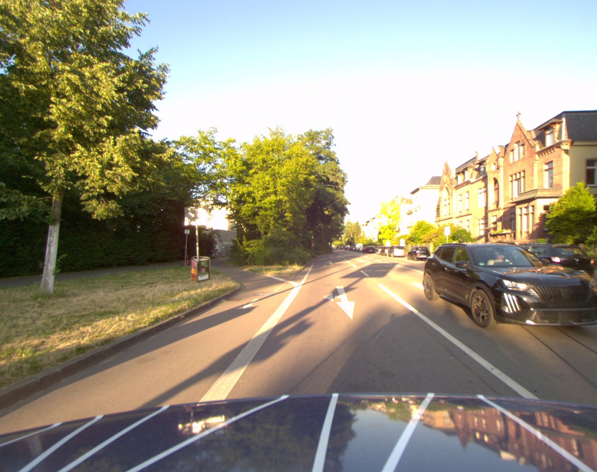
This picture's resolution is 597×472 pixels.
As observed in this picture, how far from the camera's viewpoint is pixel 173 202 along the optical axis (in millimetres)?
28493

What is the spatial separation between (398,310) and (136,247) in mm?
23977

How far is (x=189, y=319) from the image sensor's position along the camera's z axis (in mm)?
7110

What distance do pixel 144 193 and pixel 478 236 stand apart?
3870 centimetres

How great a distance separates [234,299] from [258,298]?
0.82 meters

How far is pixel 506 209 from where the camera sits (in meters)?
28.9

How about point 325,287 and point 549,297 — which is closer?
point 549,297

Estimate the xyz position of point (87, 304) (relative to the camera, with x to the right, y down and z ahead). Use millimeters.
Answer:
(-5598, 1893, 8397)

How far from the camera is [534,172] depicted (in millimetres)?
24734

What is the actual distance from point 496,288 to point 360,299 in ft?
14.8

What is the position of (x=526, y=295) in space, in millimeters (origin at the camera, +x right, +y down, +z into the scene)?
(3575, 920, 3911)

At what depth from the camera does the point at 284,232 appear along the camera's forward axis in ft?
83.6

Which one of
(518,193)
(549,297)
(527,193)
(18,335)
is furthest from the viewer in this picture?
(518,193)

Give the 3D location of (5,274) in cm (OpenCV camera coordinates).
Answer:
(-1462, 202, 1640)

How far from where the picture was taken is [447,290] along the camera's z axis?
19.0ft

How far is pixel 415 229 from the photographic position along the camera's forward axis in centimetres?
4476

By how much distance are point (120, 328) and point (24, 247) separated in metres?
15.8

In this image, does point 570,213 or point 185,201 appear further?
point 185,201

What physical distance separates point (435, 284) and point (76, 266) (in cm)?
2154

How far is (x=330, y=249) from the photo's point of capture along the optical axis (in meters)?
68.1

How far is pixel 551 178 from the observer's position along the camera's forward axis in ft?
78.8

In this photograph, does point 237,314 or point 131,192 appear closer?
point 237,314

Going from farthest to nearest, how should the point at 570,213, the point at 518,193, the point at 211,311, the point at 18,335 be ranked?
the point at 518,193 → the point at 570,213 → the point at 211,311 → the point at 18,335
